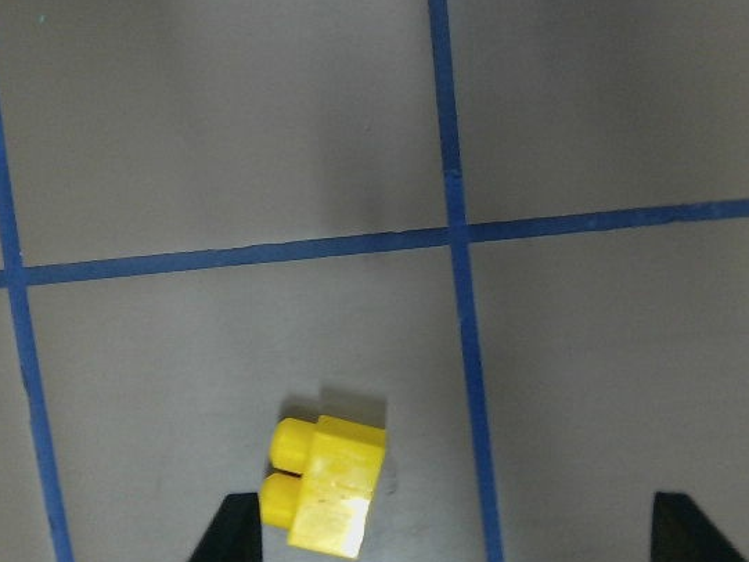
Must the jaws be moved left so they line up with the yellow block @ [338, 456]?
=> Yes.
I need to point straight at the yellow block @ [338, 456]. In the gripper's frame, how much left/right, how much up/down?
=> Left: 4.9 cm and down: 5.0 cm.
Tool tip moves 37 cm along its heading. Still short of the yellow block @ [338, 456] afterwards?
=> No.
